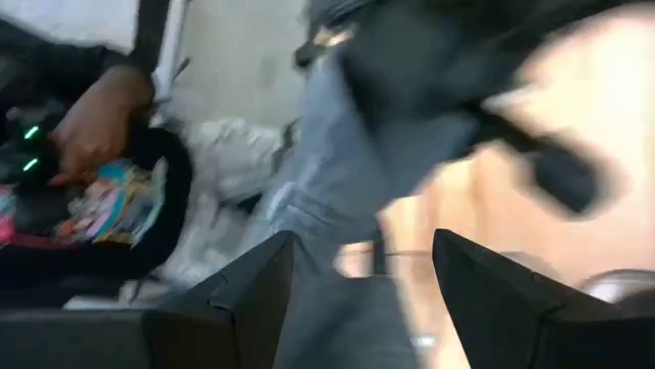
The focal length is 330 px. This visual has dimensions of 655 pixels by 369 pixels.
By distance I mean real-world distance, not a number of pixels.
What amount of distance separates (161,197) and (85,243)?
173 mm

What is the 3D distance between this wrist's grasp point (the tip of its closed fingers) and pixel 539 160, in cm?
8.9

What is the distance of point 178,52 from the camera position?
217.5 centimetres

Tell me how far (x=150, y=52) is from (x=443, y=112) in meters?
2.472

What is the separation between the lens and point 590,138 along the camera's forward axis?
31.9 centimetres

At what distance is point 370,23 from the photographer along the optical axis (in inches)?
4.52

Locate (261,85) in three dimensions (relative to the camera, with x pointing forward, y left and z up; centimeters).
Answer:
(172.0, 35.3, 52.5)

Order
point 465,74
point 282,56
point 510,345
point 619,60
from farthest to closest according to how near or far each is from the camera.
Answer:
point 282,56 > point 619,60 > point 465,74 > point 510,345

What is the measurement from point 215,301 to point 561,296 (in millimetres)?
65

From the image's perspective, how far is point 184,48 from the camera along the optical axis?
2.141 metres

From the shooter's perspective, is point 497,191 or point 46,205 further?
point 46,205

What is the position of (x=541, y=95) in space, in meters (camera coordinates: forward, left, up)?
(0.347, -0.226, 0.096)

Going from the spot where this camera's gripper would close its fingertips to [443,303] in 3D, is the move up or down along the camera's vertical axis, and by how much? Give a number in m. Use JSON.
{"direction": "down", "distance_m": 0.110}

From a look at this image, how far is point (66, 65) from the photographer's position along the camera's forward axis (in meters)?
0.607

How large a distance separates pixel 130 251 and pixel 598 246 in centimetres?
84.4

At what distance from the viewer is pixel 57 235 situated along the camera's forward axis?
0.619 meters

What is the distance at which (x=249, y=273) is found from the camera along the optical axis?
73 millimetres

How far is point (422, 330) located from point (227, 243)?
1.996 ft

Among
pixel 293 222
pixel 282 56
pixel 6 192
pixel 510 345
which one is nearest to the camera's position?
pixel 510 345

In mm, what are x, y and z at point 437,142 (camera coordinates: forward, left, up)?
(135, -44, 18)

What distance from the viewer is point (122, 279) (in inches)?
31.80

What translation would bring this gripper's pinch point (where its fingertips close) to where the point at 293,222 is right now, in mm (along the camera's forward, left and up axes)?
(14, 24, 5)

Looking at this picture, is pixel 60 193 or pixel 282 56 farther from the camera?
pixel 282 56

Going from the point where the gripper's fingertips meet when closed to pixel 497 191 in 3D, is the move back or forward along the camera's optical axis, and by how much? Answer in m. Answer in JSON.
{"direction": "forward", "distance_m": 0.243}

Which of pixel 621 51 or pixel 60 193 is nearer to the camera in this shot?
pixel 621 51

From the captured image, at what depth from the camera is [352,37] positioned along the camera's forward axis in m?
0.122

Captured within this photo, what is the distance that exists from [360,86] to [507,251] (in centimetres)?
29.5
